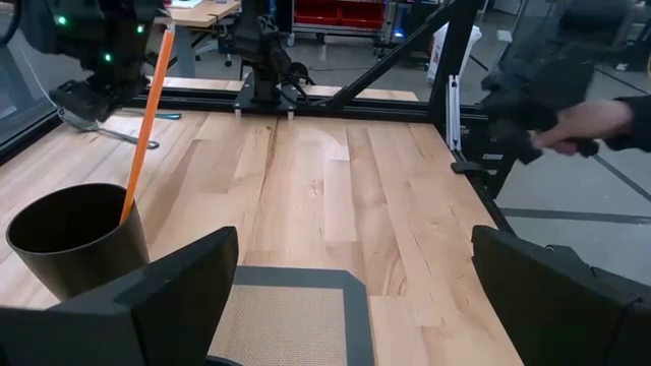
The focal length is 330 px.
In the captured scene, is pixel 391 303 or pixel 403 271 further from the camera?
pixel 403 271

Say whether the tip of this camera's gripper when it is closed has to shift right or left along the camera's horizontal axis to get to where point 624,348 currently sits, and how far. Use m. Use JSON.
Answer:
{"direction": "right", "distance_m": 0.043}

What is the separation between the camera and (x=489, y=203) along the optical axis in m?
0.504

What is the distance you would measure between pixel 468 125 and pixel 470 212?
316 millimetres

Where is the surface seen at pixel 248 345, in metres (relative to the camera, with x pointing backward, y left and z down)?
(-0.305, 0.074, 0.148)

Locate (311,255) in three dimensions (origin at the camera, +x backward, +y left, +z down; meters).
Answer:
(-0.398, 0.020, 0.083)

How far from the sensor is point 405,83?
3.382 metres

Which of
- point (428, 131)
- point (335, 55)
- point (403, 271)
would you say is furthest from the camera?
point (335, 55)

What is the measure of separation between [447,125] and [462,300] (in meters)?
0.402

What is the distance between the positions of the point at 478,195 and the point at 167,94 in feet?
2.166

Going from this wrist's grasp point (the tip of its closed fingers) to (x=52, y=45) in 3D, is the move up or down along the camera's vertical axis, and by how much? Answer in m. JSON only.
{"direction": "up", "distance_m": 0.173}

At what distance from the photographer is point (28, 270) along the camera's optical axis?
1.150ft

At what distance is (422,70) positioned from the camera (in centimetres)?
374.8

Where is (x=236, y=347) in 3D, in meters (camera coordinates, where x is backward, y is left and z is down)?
(-0.303, 0.085, 0.148)

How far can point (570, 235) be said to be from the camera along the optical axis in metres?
1.794

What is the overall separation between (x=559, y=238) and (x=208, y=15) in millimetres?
2277

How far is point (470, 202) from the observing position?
506mm

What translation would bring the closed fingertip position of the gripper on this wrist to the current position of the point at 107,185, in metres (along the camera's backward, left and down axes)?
(-0.161, 0.193, -0.020)

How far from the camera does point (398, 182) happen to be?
0.535 metres

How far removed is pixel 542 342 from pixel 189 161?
0.546 m

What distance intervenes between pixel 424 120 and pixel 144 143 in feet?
1.996

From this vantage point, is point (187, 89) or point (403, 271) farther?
point (187, 89)

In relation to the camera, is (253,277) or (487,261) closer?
(487,261)

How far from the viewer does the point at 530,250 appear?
0.084 m

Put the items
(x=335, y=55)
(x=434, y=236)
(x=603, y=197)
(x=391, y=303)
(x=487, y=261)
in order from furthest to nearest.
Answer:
(x=335, y=55) > (x=603, y=197) > (x=434, y=236) > (x=391, y=303) > (x=487, y=261)

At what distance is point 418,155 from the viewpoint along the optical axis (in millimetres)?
610

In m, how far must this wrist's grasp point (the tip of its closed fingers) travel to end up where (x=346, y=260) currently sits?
0.295
